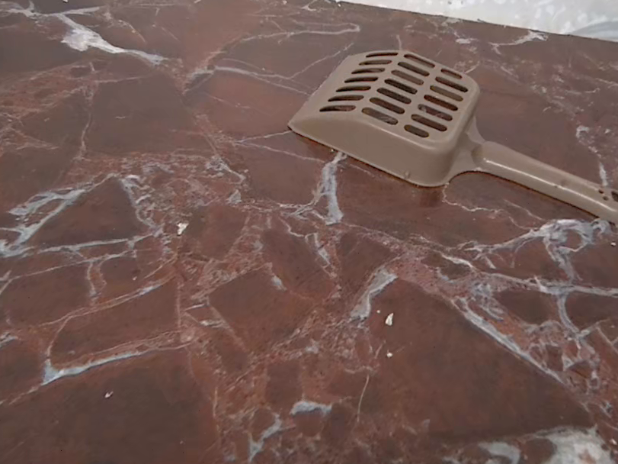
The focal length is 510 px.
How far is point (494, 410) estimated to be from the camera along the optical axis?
7.82 inches

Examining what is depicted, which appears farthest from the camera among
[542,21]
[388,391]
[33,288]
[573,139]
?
[542,21]

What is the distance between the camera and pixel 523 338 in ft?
0.720

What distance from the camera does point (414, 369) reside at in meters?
0.208

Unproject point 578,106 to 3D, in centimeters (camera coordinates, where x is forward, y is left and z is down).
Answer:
(33.5, -19.1, -8.2)

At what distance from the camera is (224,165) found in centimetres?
27.5

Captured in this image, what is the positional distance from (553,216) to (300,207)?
13.8 cm

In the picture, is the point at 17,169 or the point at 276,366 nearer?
the point at 276,366

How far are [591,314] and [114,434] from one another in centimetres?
20.3

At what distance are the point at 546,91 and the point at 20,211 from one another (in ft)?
1.063

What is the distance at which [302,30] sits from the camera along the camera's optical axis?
370 mm

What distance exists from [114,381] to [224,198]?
0.304ft

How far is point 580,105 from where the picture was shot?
33.7cm

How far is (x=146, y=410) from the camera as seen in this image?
195 mm

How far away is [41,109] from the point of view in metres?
0.293

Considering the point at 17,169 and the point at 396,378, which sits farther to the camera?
the point at 17,169

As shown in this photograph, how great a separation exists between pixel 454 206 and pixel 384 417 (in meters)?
0.116

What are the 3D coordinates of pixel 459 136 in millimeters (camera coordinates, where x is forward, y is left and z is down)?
(274, -84, -49)

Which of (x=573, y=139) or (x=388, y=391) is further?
(x=573, y=139)

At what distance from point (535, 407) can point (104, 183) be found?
0.709 ft

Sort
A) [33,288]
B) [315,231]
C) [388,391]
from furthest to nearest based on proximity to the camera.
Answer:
[315,231] → [33,288] → [388,391]

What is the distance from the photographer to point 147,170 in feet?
0.883

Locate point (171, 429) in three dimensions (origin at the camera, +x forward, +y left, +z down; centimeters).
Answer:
(19.1, 4.6, 6.3)
